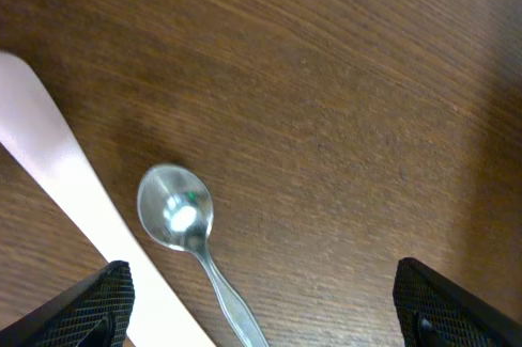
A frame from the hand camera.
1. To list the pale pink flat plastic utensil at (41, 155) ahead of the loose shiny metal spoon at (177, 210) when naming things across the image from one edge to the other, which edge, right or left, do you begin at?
left
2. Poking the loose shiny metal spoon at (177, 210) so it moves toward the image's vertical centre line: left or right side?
left
